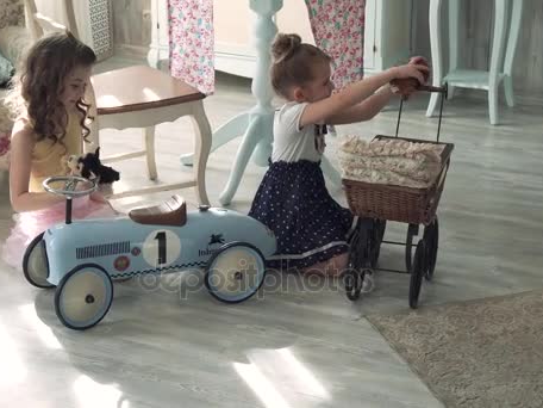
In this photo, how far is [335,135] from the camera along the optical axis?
14.3 ft

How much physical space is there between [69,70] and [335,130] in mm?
1763

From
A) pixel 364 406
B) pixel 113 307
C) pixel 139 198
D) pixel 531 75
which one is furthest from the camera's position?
pixel 531 75

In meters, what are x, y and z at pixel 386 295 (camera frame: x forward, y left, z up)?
(2.85, -0.32, -0.25)

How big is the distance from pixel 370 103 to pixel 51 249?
982 millimetres

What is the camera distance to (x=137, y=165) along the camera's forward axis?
393 centimetres

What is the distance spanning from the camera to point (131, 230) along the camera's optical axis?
105 inches

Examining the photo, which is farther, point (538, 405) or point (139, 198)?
point (139, 198)

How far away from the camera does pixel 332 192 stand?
12.1 feet

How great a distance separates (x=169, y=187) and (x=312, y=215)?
0.66 meters

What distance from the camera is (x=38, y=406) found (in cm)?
227

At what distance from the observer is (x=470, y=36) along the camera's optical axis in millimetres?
4949

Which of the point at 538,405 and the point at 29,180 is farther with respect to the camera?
the point at 29,180

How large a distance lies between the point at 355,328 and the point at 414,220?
319 millimetres

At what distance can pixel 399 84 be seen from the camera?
2.69 metres

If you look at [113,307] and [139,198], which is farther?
[139,198]

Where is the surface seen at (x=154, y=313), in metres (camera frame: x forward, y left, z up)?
(2.73, 0.31, -0.29)

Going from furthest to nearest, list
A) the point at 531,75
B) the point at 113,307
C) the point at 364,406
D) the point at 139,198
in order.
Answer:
1. the point at 531,75
2. the point at 139,198
3. the point at 113,307
4. the point at 364,406

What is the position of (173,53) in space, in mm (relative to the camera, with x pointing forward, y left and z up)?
(3841, 368, 565)

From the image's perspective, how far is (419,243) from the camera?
2.68 metres

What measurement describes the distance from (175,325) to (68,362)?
1.04ft

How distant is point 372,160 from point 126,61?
3270mm

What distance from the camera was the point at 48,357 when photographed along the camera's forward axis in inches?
98.0
